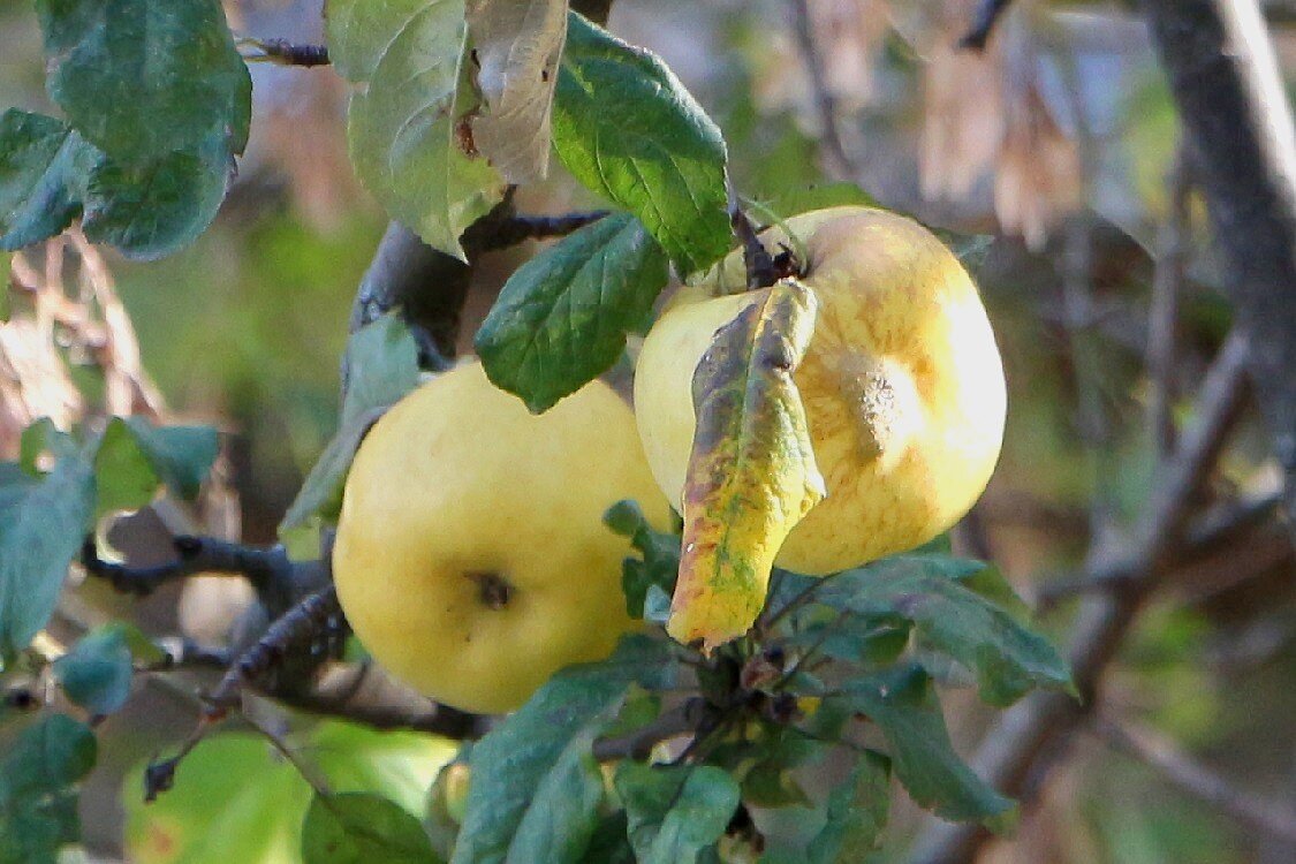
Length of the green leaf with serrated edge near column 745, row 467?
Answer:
3 inches
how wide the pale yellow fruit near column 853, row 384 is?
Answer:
3 inches
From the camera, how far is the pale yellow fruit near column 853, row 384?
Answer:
20 inches
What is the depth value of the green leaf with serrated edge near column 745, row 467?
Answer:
18 inches
